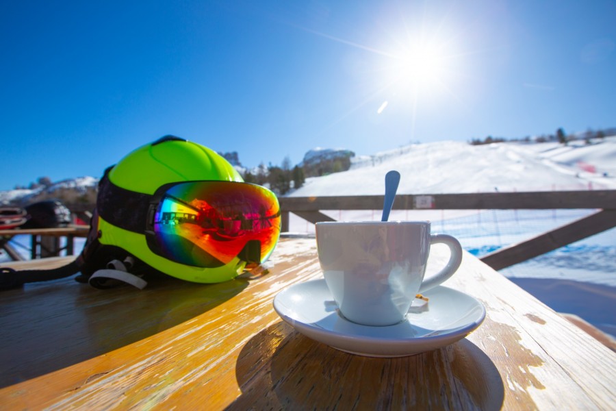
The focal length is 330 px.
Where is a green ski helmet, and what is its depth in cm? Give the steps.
Location: (183, 178)
Opposite edges: (100, 185), (276, 241)
Size in pixels = sqrt((276 - 100)^2 + (241 - 185)^2) = 185 px
True size ≈ 22.8 cm
Distance from the camera = focal length * true size / size in pixels = 330 * 22.8 / 185 = 40.7 cm
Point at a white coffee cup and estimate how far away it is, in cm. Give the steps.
Location: (379, 266)
Opposite edges: (323, 269), (461, 259)
Size in pixels = sqrt((461 - 323)^2 + (269 - 259)^2) = 138 px
True size ≈ 10.0 cm
Distance from the camera = focal length * true size / size in pixels = 330 * 10.0 / 138 = 23.9 cm
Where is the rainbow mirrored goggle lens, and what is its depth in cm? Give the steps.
Location: (213, 223)
Opposite edges: (148, 223), (280, 222)
Size in pixels = sqrt((280 - 148)^2 + (223 - 222)^2) = 132 px
True size ≈ 15.4 cm
Distance from the camera = focal length * true size / size in pixels = 330 * 15.4 / 132 = 38.5 cm
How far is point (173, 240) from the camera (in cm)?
37.5
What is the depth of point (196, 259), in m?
0.38
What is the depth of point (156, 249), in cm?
38.1
